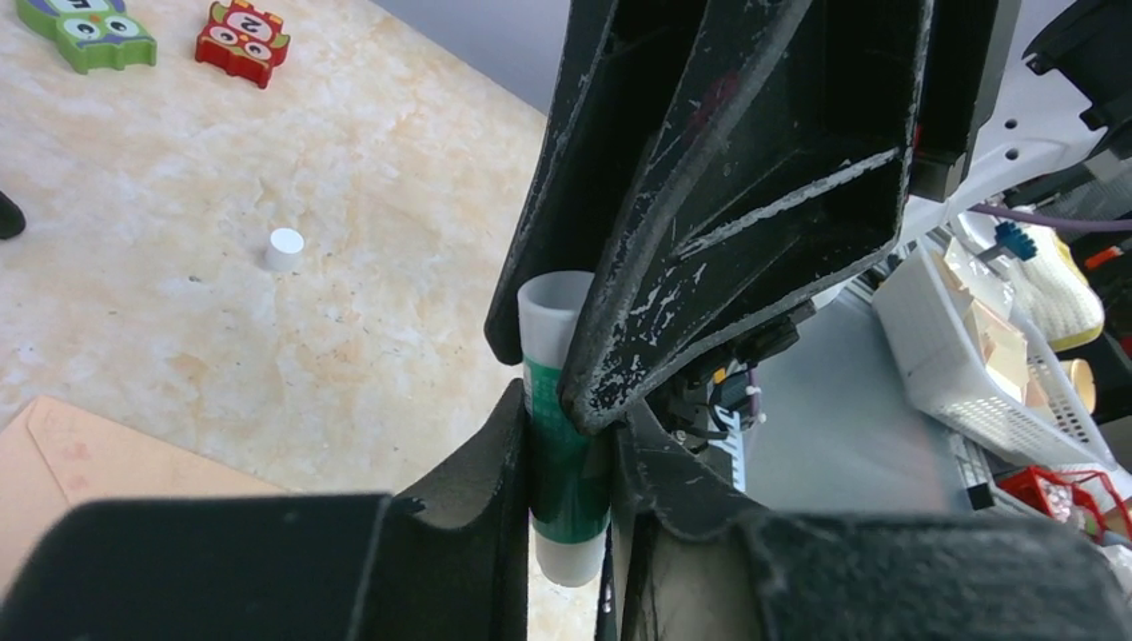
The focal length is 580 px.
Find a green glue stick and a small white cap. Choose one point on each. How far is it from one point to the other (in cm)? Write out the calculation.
Green glue stick: at (572, 454), depth ~ 11.8 cm
Small white cap: at (285, 247), depth ~ 35.7 cm
Offset across the image ~ 19.4 cm
Depth offset = 35.7 - 11.8 = 23.9 cm
Straight-line distance = sqrt(offset across the image**2 + depth offset**2) = sqrt(19.4**2 + 23.9**2) = 30.8 cm
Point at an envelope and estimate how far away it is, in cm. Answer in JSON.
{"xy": [76, 460], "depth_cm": 26.1}
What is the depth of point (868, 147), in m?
0.11
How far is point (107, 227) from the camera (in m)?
0.32
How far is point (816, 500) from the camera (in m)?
0.54
